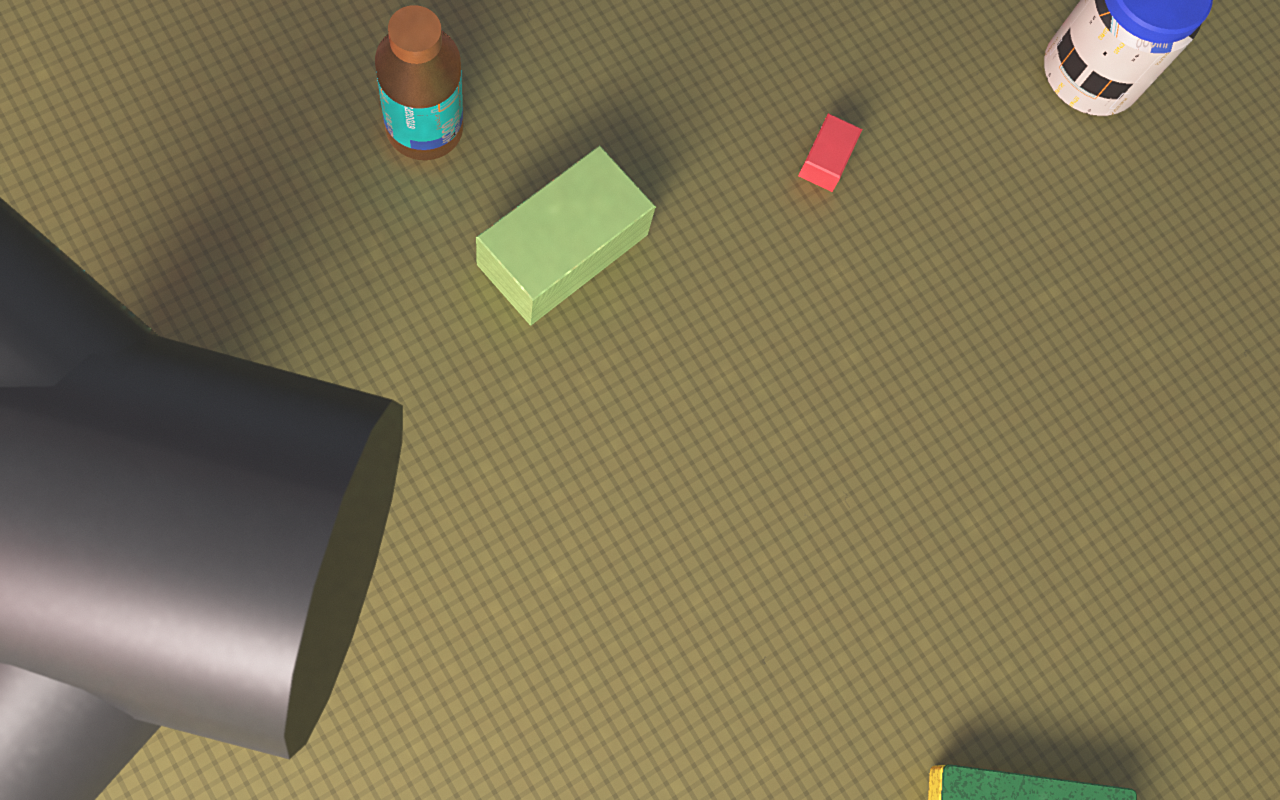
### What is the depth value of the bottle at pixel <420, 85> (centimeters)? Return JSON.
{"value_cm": 78.3}

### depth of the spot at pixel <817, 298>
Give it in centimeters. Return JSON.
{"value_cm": 86.8}

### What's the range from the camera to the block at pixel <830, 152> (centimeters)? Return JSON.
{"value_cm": 87.4}

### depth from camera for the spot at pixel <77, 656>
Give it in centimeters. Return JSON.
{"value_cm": 31.7}

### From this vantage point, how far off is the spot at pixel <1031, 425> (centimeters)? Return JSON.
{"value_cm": 85.9}

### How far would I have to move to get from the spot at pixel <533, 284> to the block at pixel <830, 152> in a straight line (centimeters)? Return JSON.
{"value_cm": 22.1}

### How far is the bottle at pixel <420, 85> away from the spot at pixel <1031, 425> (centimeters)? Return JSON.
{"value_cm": 43.6}

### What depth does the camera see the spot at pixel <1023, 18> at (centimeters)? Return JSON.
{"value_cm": 94.5}

